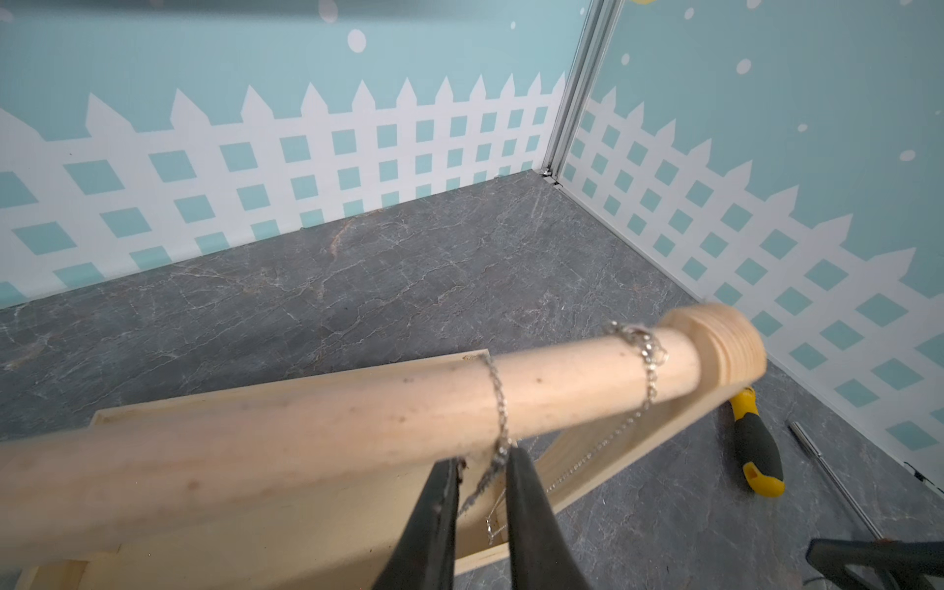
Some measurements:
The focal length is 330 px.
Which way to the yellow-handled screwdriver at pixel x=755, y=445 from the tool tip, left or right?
right
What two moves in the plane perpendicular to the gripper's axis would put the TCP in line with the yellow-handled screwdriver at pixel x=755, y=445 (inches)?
right 10.7 / down 7.4
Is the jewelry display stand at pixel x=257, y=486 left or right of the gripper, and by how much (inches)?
left 1.4
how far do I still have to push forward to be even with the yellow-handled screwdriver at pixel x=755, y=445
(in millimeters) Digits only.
158
